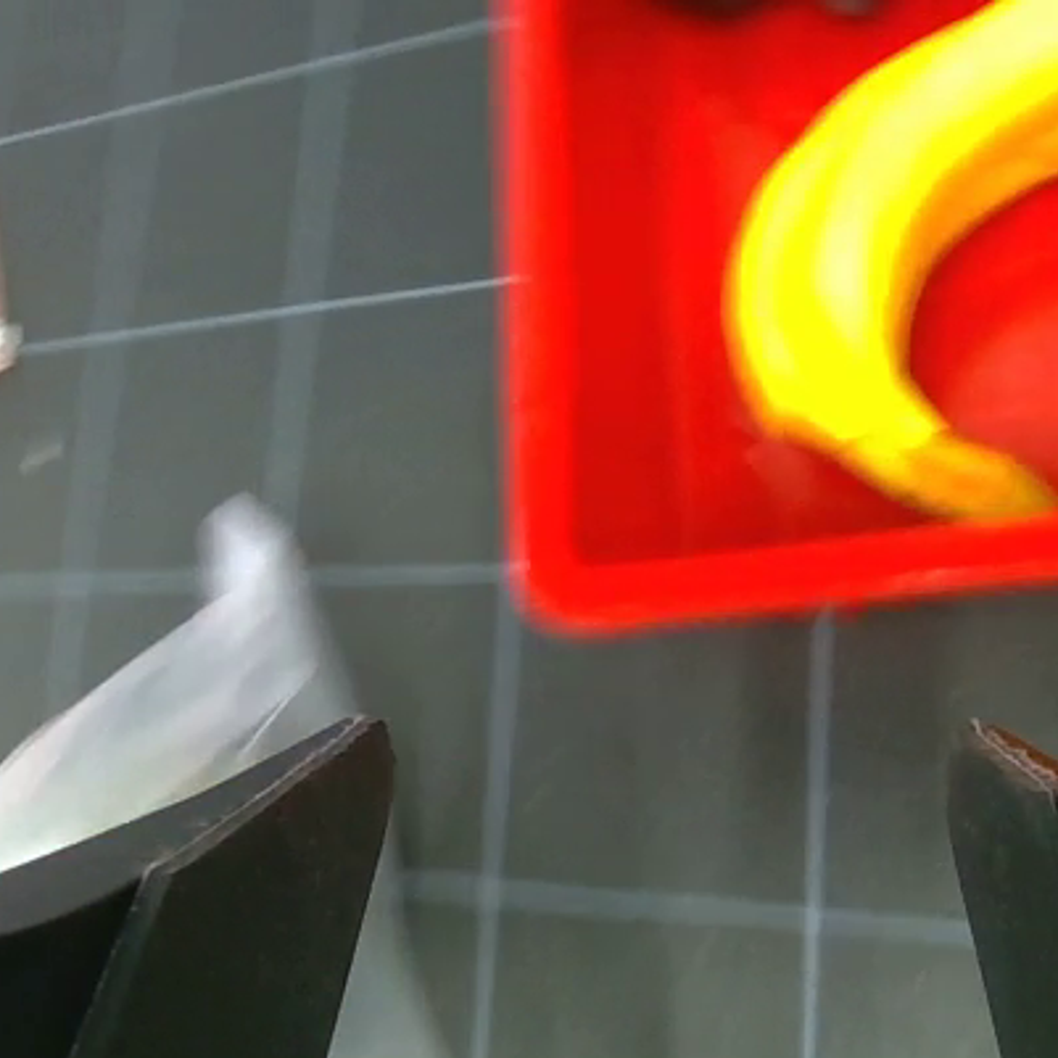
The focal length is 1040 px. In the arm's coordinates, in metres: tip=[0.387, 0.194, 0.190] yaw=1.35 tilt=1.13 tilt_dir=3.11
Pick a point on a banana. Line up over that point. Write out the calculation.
Banana: pixel (1032, 91)
Where the gripper would land: (882, 811)
Error right in the picture ≈ 0.058 m
Error up in the picture ≈ 0.169 m
Picture right, in the arm's axes = (cos(yaw), sin(yaw)) = (cos(1.35), sin(1.35)) = (0.219, 0.976)
Picture up, in the arm's axes = (-sin(yaw), cos(yaw)) = (-0.976, 0.219)
Move = error right * picture right + error up * picture up = 0.058 * (0.219, 0.976) + 0.169 * (-0.976, 0.219) = (-0.152, 0.094) m
Target = tip + move = (0.387, 0.194) + (-0.152, 0.094) = (0.235, 0.288) m
Distance to move = sqrt((-0.152)^2 + 0.094^2) = 0.179 m
Already lined up (within 0.02 m)? 0.179 >= 0.02, so no
